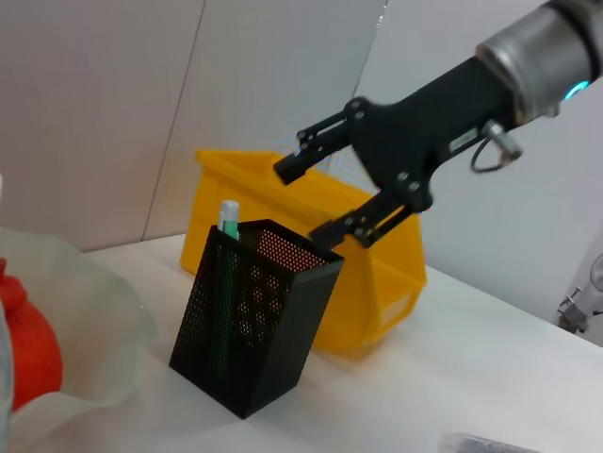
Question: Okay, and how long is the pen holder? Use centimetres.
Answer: 13.2 cm

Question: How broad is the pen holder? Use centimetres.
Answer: 9.4 cm

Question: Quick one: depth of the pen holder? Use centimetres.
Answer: 36.2 cm

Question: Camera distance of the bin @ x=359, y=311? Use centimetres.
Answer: 47.3 cm

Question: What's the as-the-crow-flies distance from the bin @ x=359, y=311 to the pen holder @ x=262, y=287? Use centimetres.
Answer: 13.7 cm

